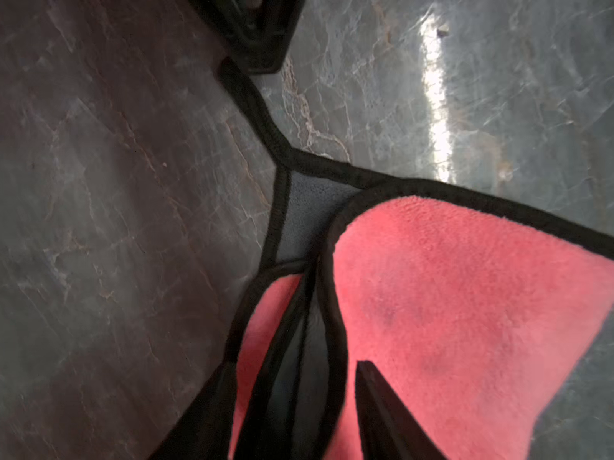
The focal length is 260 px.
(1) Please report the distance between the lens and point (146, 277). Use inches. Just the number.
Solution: 6.0
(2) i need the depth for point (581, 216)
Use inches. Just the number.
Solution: 5.1
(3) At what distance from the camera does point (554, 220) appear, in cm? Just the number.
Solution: 12.8
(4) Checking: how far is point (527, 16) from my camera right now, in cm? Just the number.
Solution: 11.3
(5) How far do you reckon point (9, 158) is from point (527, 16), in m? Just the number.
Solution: 0.273
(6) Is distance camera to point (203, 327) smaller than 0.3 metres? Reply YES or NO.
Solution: YES
